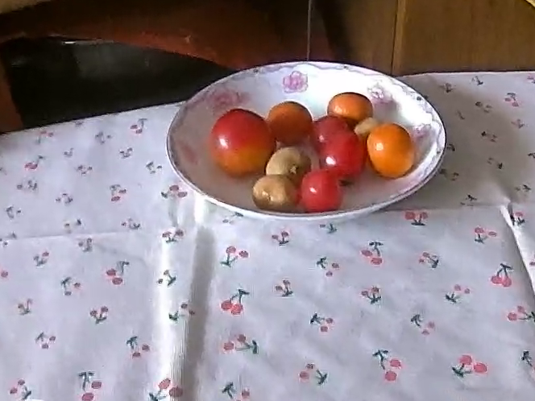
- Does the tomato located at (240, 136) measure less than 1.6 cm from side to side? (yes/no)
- No.
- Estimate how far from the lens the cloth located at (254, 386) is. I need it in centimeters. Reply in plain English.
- The estimated depth of the cloth located at (254, 386) from the camera is 29 cm.
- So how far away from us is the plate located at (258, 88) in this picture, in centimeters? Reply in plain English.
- In camera coordinates, the plate located at (258, 88) has a depth of 43 cm.
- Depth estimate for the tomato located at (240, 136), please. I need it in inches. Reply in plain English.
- Measured from the camera, the tomato located at (240, 136) is 14 in away.
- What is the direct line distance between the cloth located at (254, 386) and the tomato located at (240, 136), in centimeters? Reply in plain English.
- The distance from the cloth located at (254, 386) to the tomato located at (240, 136) is 16 cm.
